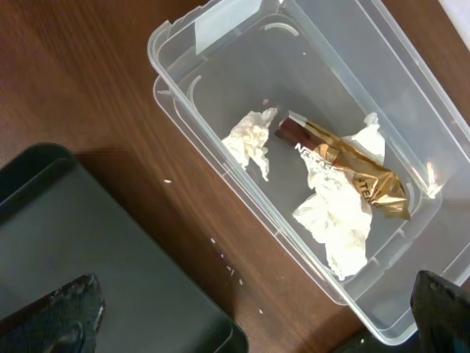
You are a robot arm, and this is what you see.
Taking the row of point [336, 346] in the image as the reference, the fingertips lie above it.
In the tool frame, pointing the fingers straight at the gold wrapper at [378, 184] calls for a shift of 123 millimeters right and 80 millimeters down.
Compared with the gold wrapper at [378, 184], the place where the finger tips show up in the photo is lower.
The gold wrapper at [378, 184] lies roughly 267 millimeters from the fingertips.
